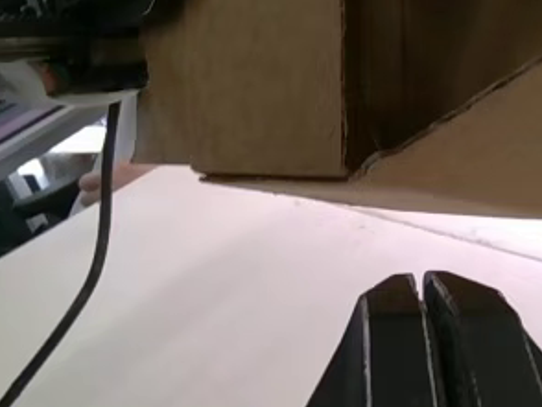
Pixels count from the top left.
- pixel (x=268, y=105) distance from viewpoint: 5.1 inches.
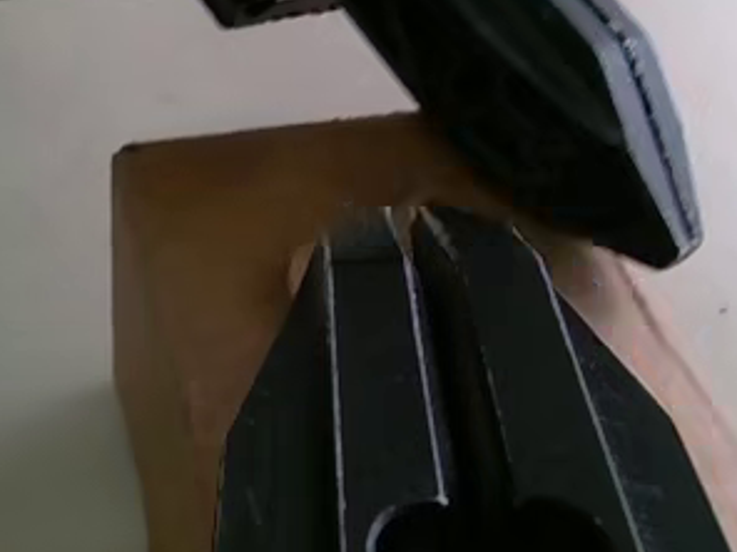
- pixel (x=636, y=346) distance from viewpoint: 4.7 inches.
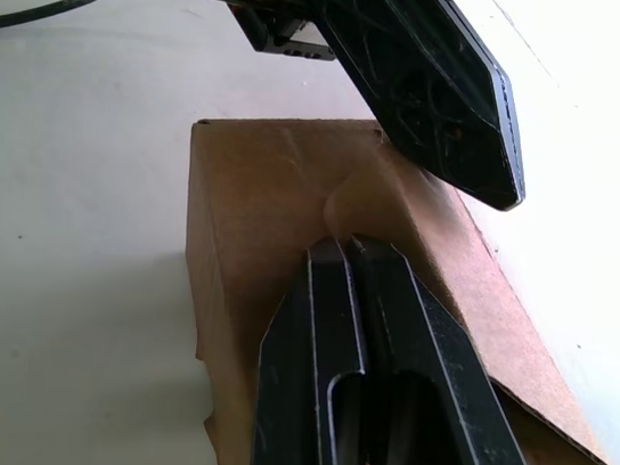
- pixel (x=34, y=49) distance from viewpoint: 7.1 inches.
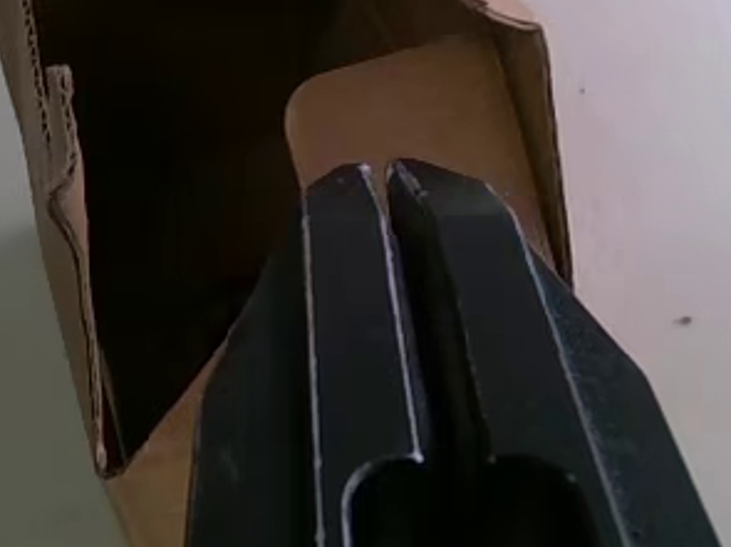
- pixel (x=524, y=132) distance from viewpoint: 5.2 inches.
